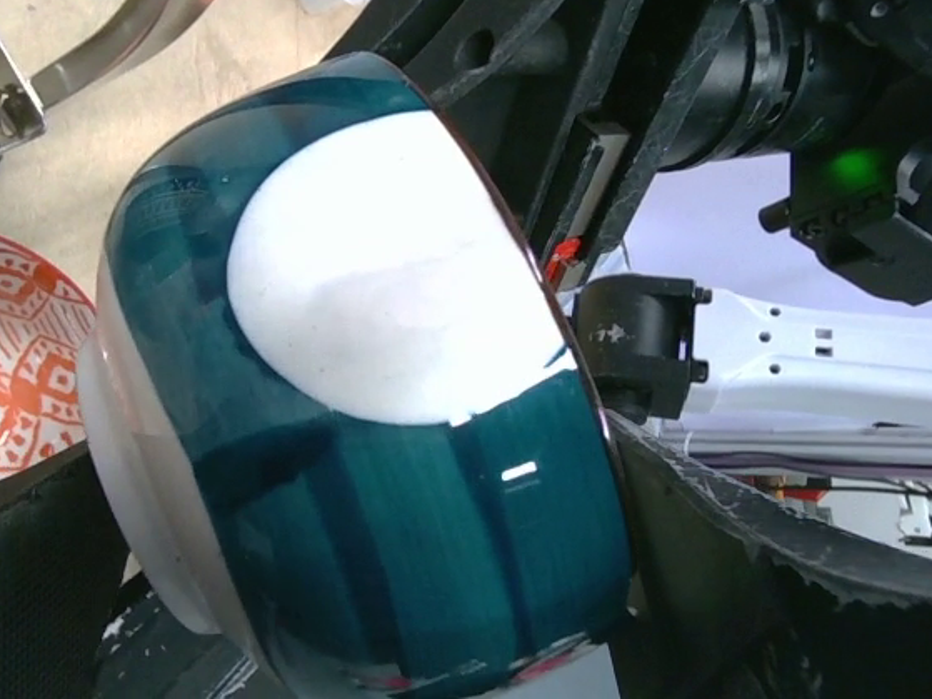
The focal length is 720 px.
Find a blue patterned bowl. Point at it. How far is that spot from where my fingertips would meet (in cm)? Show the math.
Where the fingertips would meet: at (371, 427), depth ≈ 14.8 cm
Blue patterned bowl: at (347, 431), depth ≈ 8.3 cm
Forward = object depth - fingertip depth = 8.3 - 14.8 = -6.5 cm
Right of the fingertips ≈ 0.1 cm
Down from the fingertips ≈ -1.0 cm
Straight-line distance = sqrt(forward^2 + right^2 + down^2) = sqrt((-6.5)^2 + 0.1^2 + (-1.0)^2) = 6.6 cm
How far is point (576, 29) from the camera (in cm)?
14.9
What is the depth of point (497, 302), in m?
0.088
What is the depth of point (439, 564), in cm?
8.3
